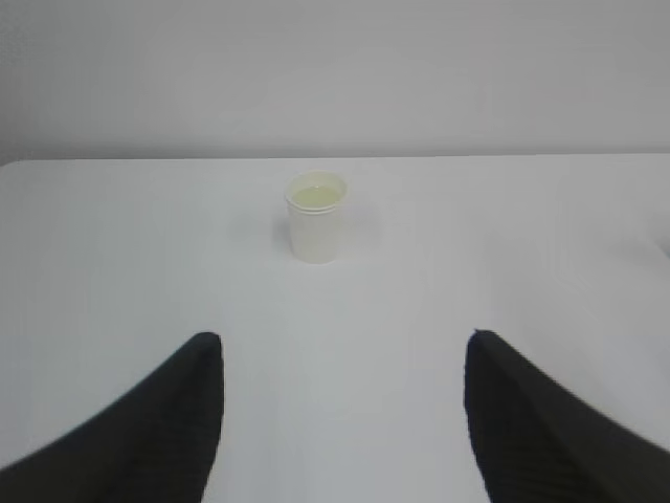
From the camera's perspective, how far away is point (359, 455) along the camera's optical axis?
1.342 feet

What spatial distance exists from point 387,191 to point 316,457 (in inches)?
15.21

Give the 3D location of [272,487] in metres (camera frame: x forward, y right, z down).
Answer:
(0.387, -0.046, 0.189)

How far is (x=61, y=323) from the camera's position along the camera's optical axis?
0.50m

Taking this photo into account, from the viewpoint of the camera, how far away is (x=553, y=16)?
66.0 cm

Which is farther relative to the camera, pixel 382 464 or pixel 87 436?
pixel 382 464

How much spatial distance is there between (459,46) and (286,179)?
11.38 inches

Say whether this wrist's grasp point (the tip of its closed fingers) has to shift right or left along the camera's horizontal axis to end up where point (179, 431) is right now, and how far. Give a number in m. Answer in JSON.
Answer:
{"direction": "left", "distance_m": 0.030}

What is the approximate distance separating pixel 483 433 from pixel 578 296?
1.661ft

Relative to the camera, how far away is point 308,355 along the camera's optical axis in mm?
482

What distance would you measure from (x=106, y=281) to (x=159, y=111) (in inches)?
11.30

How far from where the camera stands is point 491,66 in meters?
0.70

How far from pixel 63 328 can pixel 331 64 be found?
450mm

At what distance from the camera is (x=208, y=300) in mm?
532

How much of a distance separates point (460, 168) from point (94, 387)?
546 millimetres

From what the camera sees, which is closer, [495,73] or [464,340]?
[464,340]

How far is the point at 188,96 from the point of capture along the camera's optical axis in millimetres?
715

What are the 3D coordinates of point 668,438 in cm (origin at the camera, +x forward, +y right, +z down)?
(42.9, 27.6, 16.9)

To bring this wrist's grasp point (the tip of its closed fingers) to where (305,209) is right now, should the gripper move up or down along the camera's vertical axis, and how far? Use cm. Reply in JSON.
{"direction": "up", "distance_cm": 5.8}

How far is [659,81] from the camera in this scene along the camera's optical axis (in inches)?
28.79

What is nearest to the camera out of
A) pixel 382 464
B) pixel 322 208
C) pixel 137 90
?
pixel 382 464

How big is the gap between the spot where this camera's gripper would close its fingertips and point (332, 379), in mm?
356

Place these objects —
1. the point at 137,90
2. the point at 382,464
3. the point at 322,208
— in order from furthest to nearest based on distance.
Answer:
1. the point at 137,90
2. the point at 322,208
3. the point at 382,464

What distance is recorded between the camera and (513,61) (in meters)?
0.70

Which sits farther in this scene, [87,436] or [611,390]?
[611,390]

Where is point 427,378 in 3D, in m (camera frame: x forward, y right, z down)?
(0.467, 0.084, 0.130)

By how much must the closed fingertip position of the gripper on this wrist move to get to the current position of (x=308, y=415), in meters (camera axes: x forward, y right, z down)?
(0.314, -0.025, 0.120)
